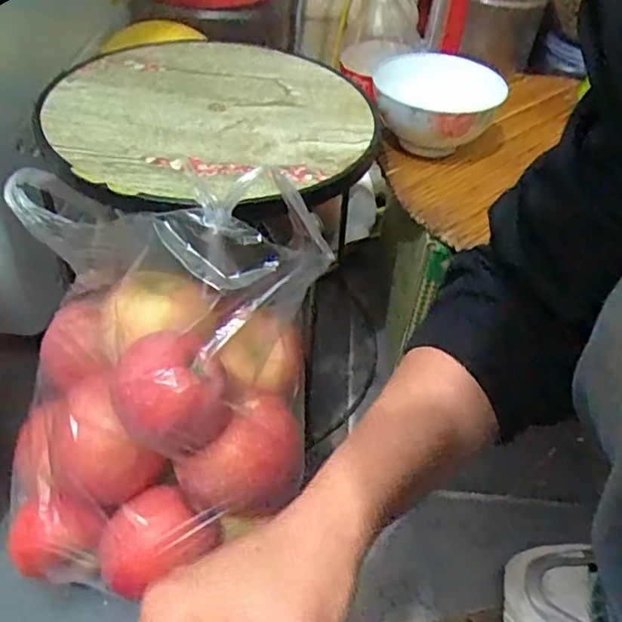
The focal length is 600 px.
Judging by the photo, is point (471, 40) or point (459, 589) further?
point (471, 40)

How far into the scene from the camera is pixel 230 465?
41.6 centimetres

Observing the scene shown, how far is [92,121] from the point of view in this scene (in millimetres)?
471

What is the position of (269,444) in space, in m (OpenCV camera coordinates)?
(-0.029, 0.095, 0.425)

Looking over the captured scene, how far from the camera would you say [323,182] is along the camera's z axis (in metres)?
0.449

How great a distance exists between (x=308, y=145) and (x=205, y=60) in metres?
0.170

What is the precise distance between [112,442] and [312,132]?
28.9 cm

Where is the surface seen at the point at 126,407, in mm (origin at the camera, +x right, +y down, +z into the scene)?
(-121, 63, 393)

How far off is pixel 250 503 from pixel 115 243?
0.206m

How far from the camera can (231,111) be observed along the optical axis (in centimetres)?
50.5

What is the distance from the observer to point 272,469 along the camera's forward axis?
42.8 centimetres

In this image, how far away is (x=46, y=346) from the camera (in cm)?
49.7

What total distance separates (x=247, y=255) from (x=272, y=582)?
0.220 m

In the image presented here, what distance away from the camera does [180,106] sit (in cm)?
49.9

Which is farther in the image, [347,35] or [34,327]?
[347,35]

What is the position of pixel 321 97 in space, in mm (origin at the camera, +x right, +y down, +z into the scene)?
(9, -196, 552)

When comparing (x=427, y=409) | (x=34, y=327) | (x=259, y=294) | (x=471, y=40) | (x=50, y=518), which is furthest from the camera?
(x=471, y=40)

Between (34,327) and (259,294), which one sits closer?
(259,294)

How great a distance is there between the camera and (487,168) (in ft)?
1.889

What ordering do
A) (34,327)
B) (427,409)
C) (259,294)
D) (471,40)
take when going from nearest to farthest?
(427,409) < (259,294) < (34,327) < (471,40)

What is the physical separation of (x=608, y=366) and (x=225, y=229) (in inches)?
9.45

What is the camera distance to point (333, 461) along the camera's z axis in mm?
275

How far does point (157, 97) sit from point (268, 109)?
0.094 meters
